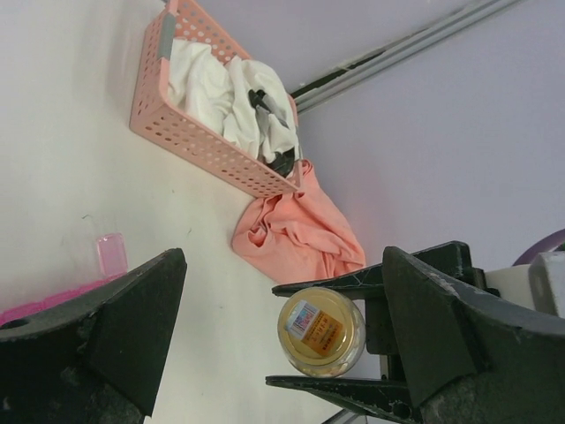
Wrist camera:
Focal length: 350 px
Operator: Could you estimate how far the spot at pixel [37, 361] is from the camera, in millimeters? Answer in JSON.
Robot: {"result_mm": 61}
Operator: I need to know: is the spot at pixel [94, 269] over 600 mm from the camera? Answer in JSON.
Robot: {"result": false}
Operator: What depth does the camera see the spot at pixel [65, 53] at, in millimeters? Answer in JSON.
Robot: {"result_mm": 389}
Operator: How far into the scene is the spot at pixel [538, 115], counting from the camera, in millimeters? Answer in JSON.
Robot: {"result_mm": 633}
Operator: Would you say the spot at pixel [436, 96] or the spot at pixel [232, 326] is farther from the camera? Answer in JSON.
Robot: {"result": "spot at pixel [436, 96]"}
